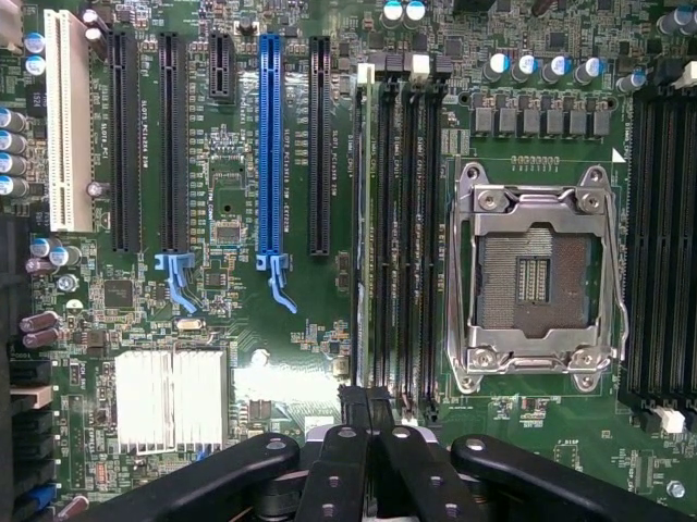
[INFO] nearest to cam (the spot at [510, 301]|the spot at [581, 499]): spot at [581, 499]
[INFO] the spot at [260, 66] → the spot at [657, 173] length (mm): 182
[INFO] the spot at [657, 173] distance to camera (mm): 192
[INFO] lens-to-spot at [260, 66] distance (mm): 177
[INFO] depth excess of the spot at [123, 225] over the spot at [391, 464] (mm): 85
[INFO] viewer distance to the spot at [484, 492] (mm): 95
[INFO] spatial distance the spot at [581, 499] to the spot at [484, 492] (mm): 22
